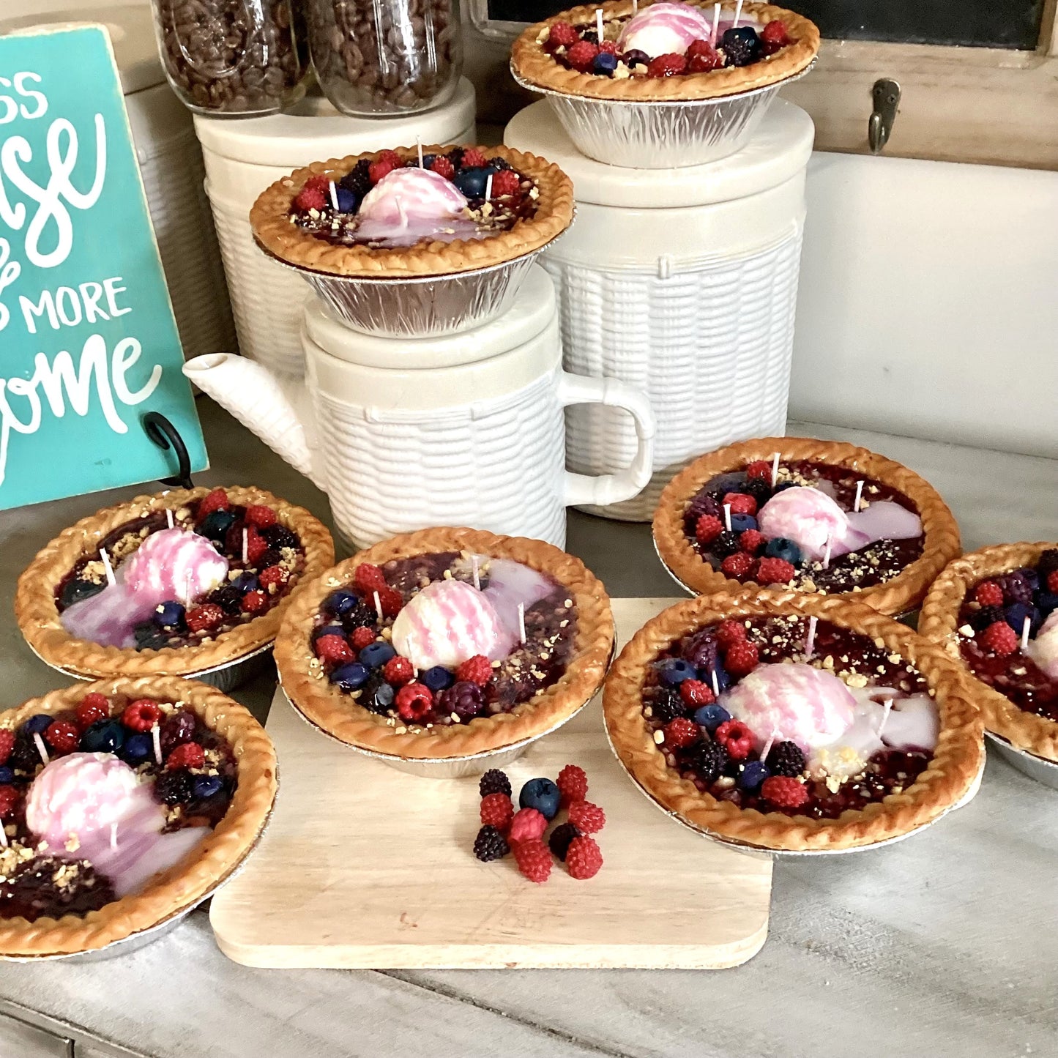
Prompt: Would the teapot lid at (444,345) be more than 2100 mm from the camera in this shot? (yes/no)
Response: no

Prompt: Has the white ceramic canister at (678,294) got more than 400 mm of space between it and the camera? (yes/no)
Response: yes

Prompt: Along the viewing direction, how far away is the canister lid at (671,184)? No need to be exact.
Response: Depth: 919 mm.

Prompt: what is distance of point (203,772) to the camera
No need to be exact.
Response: It's roughly 831 mm from the lens.

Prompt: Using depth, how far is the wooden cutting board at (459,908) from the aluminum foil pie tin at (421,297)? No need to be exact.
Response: approx 278 mm

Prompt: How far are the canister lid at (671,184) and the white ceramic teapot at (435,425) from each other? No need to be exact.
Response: Roughly 167 mm in a straight line.

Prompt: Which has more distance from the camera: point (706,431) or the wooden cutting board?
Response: It would be point (706,431).

